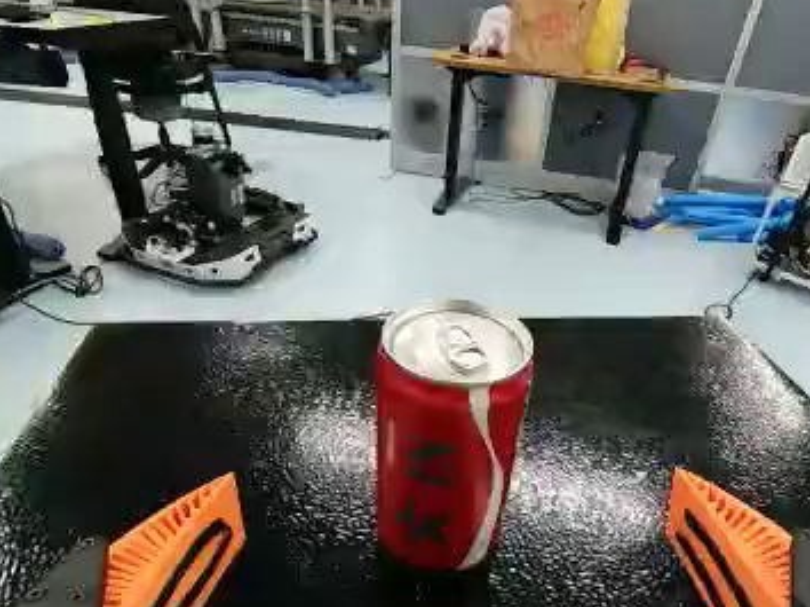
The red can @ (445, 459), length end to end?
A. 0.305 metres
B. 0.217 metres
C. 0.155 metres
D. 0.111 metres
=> D
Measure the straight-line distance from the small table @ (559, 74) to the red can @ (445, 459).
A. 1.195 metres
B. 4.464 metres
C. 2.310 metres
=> C
